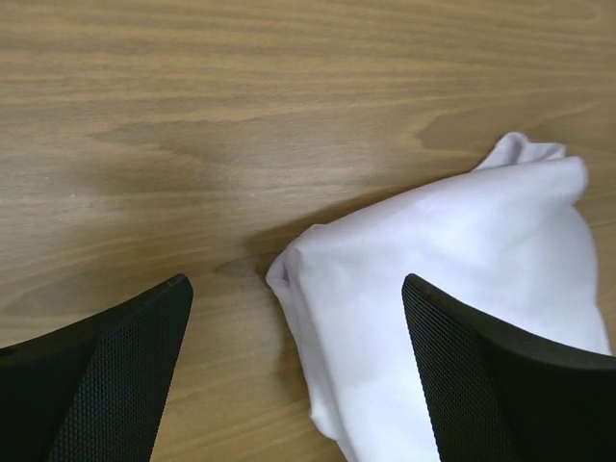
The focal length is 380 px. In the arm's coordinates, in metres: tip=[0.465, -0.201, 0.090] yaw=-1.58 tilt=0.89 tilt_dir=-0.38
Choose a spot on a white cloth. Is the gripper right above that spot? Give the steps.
White cloth: pixel (497, 235)
Going straight down, the gripper lands at: (248, 261)
Error right in the image ≈ 0.149 m
Error up in the image ≈ 0.013 m
Image right, in the arm's axes = (cos(yaw), sin(yaw)) = (cos(-1.58), sin(-1.58)) = (-0.009, -1.000)
Image up, in the arm's axes = (-sin(yaw), cos(yaw)) = (1.000, -0.009)
Move = error right × image right + error up × image up = 0.149 × (-0.009, -1.000) + 0.013 × (1.000, -0.009) = (0.012, -0.149) m
Goal = tip + move = (0.465, -0.201) + (0.012, -0.149) = (0.477, -0.350) m
Distance to move = √(0.012² + (-0.149)²) = 0.149 m
Lined up (within 0.02 m)? 0.149 ≥ 0.02, so no
